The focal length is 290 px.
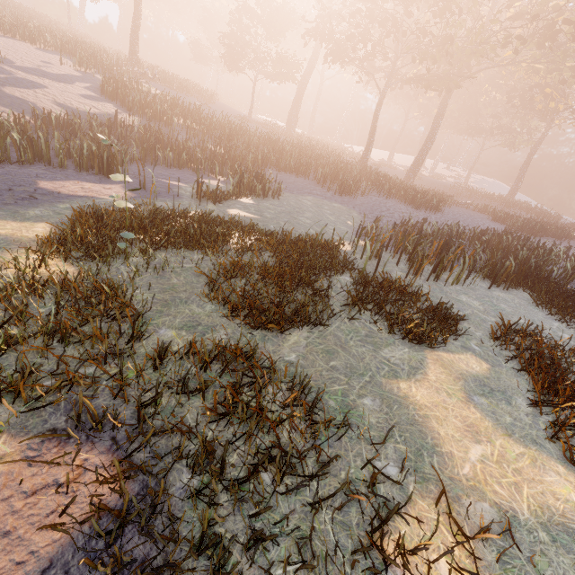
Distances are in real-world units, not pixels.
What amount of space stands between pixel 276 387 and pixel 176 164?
16259mm

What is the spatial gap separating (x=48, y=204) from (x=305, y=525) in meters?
9.14

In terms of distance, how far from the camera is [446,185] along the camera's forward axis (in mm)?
48188

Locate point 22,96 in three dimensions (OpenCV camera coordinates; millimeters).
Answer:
(-14155, -10179, 15328)

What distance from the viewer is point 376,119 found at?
2994 centimetres

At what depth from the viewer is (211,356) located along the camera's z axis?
13.7 ft

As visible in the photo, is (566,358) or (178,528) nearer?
(178,528)

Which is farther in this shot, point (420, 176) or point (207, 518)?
point (420, 176)

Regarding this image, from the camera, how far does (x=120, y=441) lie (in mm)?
2932

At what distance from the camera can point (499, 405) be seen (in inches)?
177

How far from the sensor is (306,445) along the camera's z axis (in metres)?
3.25

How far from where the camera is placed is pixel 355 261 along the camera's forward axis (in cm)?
895

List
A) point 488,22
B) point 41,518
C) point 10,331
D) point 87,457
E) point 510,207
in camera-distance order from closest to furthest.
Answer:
point 41,518, point 87,457, point 10,331, point 488,22, point 510,207

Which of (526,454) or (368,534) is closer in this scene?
(368,534)

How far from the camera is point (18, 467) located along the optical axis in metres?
2.58

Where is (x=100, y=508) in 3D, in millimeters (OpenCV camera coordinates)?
(-1502, 1768, 2305)

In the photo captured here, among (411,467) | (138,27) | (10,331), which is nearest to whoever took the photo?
(411,467)

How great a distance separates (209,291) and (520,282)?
40.0 feet

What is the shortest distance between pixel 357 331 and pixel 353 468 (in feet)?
8.72

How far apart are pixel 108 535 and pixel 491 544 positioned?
3.42 m

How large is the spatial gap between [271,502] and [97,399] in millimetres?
2239

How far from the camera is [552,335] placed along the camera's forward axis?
735 centimetres

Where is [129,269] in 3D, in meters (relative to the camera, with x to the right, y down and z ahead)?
(-3.13, -0.35, 5.70)
